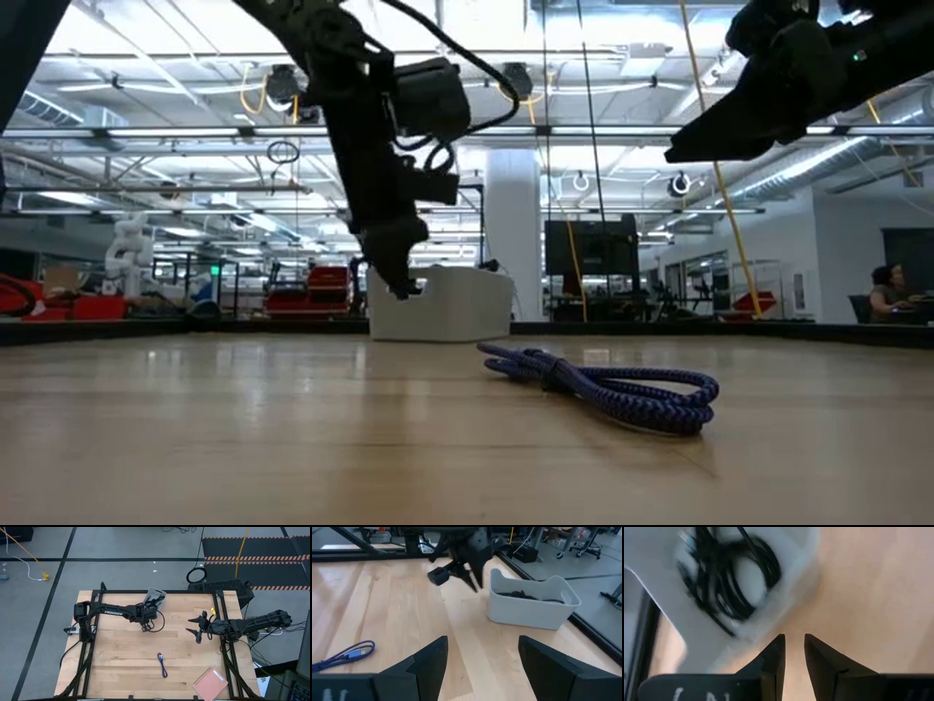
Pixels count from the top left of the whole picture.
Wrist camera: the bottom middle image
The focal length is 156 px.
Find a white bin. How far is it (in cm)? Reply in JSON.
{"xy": [532, 604], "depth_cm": 30.9}
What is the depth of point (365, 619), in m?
0.346
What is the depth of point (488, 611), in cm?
36.3
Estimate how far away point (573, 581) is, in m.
2.333
